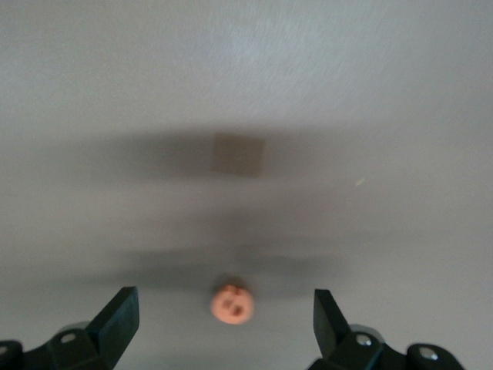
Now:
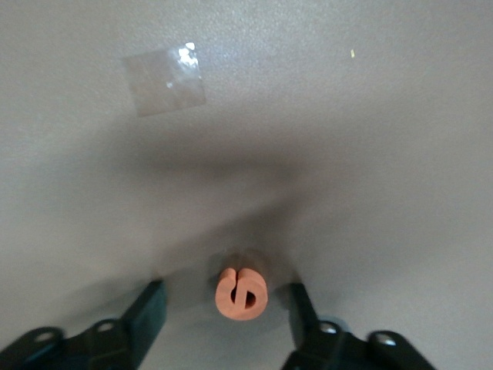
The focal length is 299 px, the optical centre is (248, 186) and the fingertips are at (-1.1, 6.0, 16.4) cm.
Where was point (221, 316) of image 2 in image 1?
[211, 315]
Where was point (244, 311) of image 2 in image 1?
[232, 317]
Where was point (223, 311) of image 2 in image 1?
[217, 313]
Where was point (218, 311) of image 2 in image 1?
[210, 310]
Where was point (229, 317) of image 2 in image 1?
[220, 319]
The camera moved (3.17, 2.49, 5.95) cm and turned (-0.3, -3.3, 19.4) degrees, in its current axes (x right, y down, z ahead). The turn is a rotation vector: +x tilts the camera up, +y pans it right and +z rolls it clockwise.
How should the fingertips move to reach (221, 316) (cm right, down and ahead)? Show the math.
Same point in image 1: (211, 315)
Lens distortion: small
Corrected for the turn = (211, 315) rotated by (0.3, 3.3, -19.4) degrees = (273, 315)
Shift in x = 273 - 221 = 52 px
Pixels from centre = 273 - 248 = 25 px
Depth = (focal length · move right - pixels from centre · move ahead) / shift = (299 · 3.17 - 25 · 5.95) / 52 = (947.83 - 148.75) / 52 = 799.08 / 52 = 15.4 cm
Right of the camera = (x - centre x) · depth / focal length = (221 - 248) · 15.4 / 299 = -1.4 cm
Down from the camera = (y - centre y) · depth / focal length = (316 - 186) · 15.4 / 299 = 6.7 cm
Offset = (right, down, depth) - fingertips = (-1.4, 6.7, 15.4) - (-1.1, 6.0, 16.4) = (-0.3, 0.7, -1.0) cm
Between the fingers? yes
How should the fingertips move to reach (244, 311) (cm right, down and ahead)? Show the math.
Same point in image 1: (232, 317)
Lens distortion: small
Corrected for the turn = (232, 317) rotated by (0.3, 3.3, -19.4) degrees = (293, 311)
Shift in x = 293 - 244 = 49 px
Pixels from centre = 293 - 248 = 45 px
Depth = (focal length · move right - pixels from centre · move ahead) / shift = (299 · 3.17 - 45 · 5.95) / 49 = (947.83 - 267.75) / 49 = 680.08 / 49 = 13.9 cm
Right of the camera = (x - centre x) · depth / focal length = (244 - 248) · 13.9 / 299 = -0.2 cm
Down from the camera = (y - centre y) · depth / focal length = (311 - 186) · 13.9 / 299 = 5.8 cm
Offset = (right, down, depth) - fingertips = (-0.2, 5.8, 13.9) - (-1.1, 6.0, 16.4) = (0.9, -0.2, -2.5) cm
Between the fingers? yes
